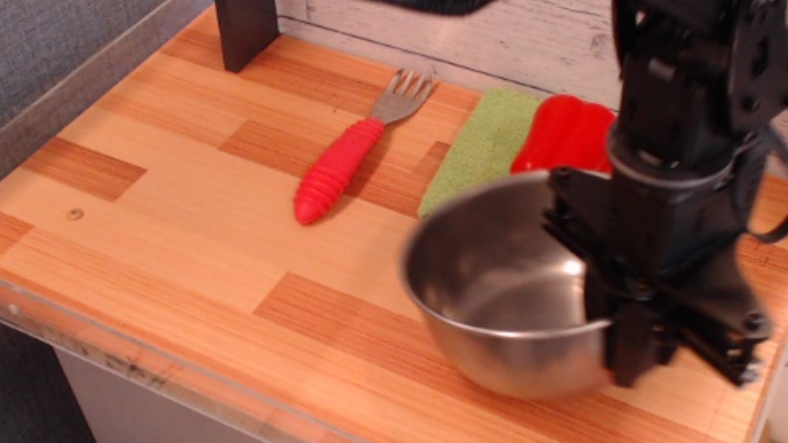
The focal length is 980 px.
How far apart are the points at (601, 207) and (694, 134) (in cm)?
7.2
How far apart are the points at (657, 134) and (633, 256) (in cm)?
5.4
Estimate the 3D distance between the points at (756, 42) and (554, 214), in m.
0.131
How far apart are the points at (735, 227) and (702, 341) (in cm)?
4.2
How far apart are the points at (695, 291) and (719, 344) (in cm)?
2.2
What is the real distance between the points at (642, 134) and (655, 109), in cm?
1.1
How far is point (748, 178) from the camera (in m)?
0.326
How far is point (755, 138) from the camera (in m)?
0.314
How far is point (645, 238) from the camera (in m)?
0.327
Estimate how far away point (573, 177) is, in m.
0.369
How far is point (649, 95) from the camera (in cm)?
29.4
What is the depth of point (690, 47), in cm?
28.9
